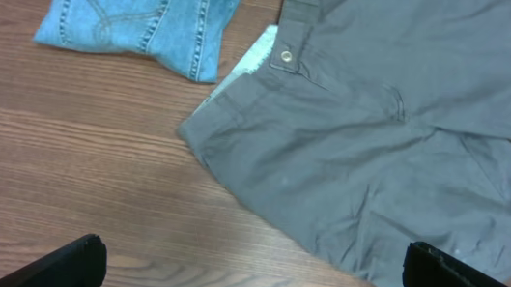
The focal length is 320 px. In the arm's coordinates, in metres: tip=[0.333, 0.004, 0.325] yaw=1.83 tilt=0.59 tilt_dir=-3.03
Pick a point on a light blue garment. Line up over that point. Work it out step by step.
Light blue garment: at (154, 12)
Spot straight below the gripper: (231, 197)
Offset right in the image ≈ -0.103 m
Offset up in the image ≈ 0.232 m
Image right, in the arm's axes = (cos(yaw), sin(yaw)) = (cos(1.83), sin(1.83)) = (-0.256, 0.967)
Image up, in the arm's axes = (-sin(yaw), cos(yaw)) = (-0.967, -0.256)
Move = offset right * image right + offset up * image up = -0.103 * (-0.256, 0.967) + 0.232 * (-0.967, -0.256) = (-0.198, -0.159) m
Target = tip + move = (0.333, 0.004) + (-0.198, -0.159) = (0.135, -0.155) m
Length of the move = sqrt((-0.198)^2 + (-0.159)^2) = 0.254 m
Already lined up (within 0.02 m)? 0.254 >= 0.02, so no
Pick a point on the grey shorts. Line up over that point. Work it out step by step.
Grey shorts: at (351, 139)
Spot straight below the gripper: (231, 197)
Offset right in the image ≈ 0.170 m
Offset up in the image ≈ 0.082 m
Image right, in the arm's axes = (cos(yaw), sin(yaw)) = (cos(1.83), sin(1.83)) = (-0.256, 0.967)
Image up, in the arm's axes = (-sin(yaw), cos(yaw)) = (-0.967, -0.256)
Move = offset right * image right + offset up * image up = 0.170 * (-0.256, 0.967) + 0.082 * (-0.967, -0.256) = (-0.123, 0.143) m
Target = tip + move = (0.333, 0.004) + (-0.123, 0.143) = (0.210, 0.147) m
Length of the move = sqrt((-0.123)^2 + 0.143^2) = 0.189 m
Already lined up (within 0.02 m)? 0.189 >= 0.02, so no
